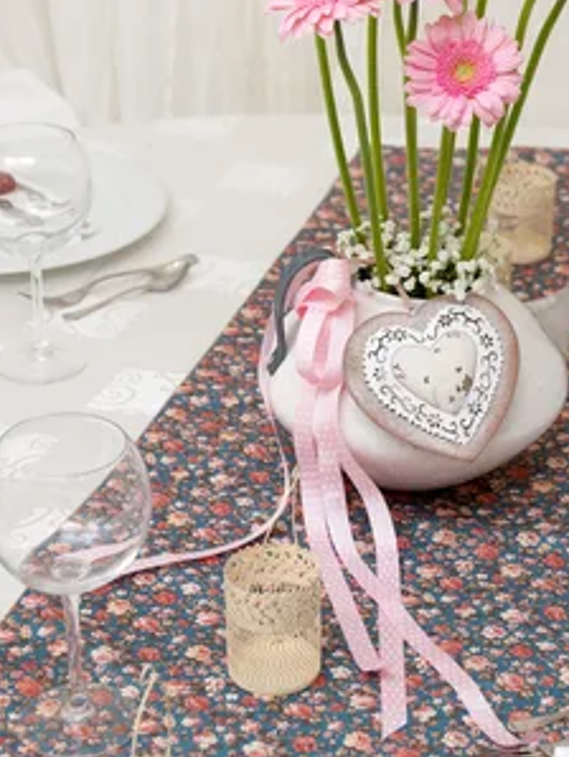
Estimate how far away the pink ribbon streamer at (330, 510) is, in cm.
136.9
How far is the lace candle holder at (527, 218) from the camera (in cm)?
184.3
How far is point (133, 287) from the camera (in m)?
1.78
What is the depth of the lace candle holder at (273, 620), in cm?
120.0
